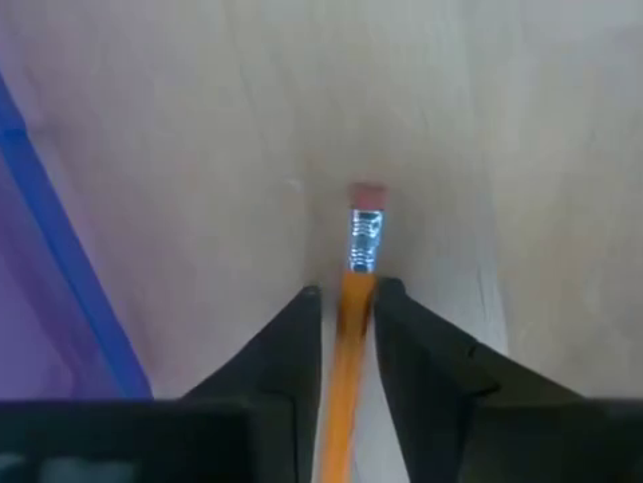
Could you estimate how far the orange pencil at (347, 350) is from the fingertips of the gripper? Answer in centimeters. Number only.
1.2
